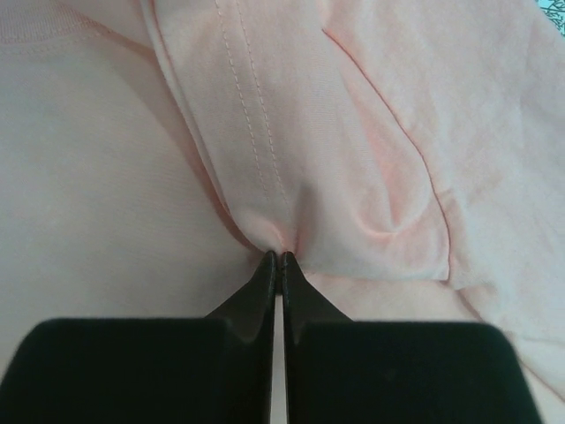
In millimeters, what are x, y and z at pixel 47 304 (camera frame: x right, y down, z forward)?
(-101, 38, 147)

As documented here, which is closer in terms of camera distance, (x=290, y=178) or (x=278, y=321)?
(x=278, y=321)

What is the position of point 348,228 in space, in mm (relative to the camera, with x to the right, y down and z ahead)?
(27, 5, 143)

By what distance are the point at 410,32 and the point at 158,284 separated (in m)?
0.157

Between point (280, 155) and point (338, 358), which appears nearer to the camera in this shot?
point (338, 358)

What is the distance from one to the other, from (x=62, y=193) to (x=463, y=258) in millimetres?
183

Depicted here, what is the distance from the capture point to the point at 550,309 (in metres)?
0.175

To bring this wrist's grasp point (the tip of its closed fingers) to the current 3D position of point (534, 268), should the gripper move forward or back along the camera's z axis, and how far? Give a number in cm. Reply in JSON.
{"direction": "forward", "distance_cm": 2.2}

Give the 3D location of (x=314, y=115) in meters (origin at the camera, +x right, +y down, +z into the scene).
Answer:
(0.013, -0.040, 0.137)

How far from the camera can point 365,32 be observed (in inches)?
5.86

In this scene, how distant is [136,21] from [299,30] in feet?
0.203

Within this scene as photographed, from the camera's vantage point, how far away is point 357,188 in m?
0.146

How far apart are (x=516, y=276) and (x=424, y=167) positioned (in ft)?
0.245

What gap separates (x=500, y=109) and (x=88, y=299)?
0.671 ft

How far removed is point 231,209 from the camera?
0.472 ft

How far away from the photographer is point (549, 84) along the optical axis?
161mm

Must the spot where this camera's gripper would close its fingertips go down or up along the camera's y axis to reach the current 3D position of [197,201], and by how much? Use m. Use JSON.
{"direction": "up", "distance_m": 0.025}

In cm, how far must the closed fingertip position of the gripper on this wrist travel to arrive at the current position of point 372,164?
5.7

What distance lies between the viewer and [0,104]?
0.447ft

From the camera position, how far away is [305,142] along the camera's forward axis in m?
0.136

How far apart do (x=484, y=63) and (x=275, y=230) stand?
0.122 m

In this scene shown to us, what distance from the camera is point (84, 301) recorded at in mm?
149

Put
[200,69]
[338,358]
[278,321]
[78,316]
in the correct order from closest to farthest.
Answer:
[338,358], [278,321], [200,69], [78,316]

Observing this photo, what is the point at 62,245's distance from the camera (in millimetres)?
145

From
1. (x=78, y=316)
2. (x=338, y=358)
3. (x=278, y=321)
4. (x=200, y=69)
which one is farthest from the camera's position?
(x=78, y=316)

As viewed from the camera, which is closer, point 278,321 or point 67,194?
point 278,321

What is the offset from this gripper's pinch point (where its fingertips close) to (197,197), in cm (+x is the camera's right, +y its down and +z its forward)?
(-3.5, -2.7, 0.0)
